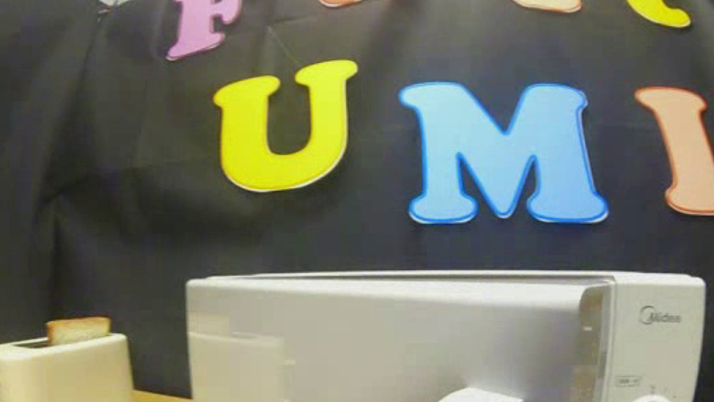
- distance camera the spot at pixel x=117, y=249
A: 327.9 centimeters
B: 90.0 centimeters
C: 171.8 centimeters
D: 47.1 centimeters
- B
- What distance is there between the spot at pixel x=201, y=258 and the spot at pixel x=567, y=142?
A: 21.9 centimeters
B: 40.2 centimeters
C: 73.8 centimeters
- C
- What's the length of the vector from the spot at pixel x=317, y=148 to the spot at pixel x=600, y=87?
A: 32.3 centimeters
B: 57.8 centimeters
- B
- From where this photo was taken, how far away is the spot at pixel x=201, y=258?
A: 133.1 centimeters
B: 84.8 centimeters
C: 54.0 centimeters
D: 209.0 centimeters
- B
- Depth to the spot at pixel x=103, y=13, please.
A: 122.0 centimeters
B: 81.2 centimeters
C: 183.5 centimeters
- A
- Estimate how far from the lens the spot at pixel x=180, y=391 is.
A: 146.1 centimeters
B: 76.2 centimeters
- B
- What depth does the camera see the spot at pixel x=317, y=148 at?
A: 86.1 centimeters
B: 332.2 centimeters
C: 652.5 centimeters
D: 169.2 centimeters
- A
